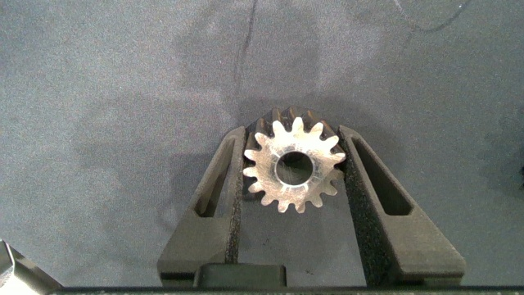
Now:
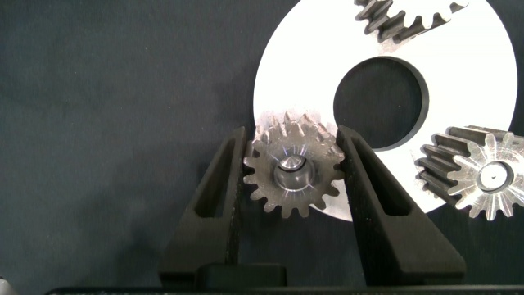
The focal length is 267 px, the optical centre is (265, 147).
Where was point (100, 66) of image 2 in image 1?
out of view
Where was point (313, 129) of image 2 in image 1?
moved
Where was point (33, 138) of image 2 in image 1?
out of view
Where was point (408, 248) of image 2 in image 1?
on the gripper
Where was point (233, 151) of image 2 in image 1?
on the gripper
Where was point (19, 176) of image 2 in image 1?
out of view
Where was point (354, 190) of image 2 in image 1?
on the gripper
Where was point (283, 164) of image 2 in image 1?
moved
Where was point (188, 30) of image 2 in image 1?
out of view
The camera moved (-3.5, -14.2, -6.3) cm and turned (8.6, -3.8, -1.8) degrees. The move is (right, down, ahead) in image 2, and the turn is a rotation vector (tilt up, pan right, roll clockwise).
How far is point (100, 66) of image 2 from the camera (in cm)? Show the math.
Match in image 1: out of view, so can't triangulate
Depth by eye: about 15.8 cm
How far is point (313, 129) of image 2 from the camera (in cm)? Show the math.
Match in image 1: it moved, so can't triangulate
Depth by eye: about 10.3 cm
